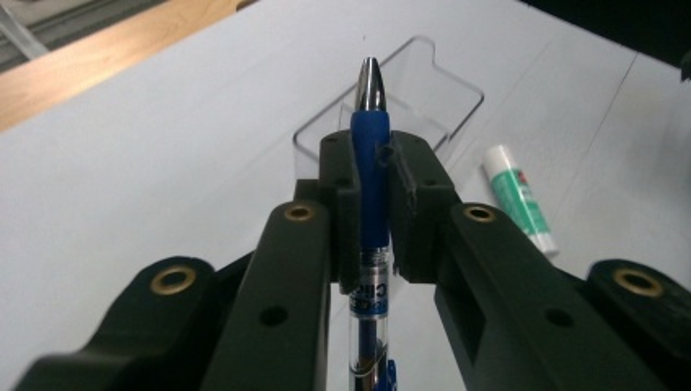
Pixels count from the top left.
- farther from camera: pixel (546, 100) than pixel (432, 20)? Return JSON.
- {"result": false}
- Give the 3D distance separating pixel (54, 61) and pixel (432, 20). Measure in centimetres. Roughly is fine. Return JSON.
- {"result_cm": 42}
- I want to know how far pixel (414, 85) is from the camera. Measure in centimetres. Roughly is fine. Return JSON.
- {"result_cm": 26}
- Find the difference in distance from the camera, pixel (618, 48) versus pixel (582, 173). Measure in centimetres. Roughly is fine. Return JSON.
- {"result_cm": 12}
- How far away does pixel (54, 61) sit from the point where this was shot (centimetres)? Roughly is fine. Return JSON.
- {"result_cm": 36}
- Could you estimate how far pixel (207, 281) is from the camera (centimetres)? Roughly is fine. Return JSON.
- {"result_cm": 6}
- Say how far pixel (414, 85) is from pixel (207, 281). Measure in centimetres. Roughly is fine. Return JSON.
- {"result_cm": 24}
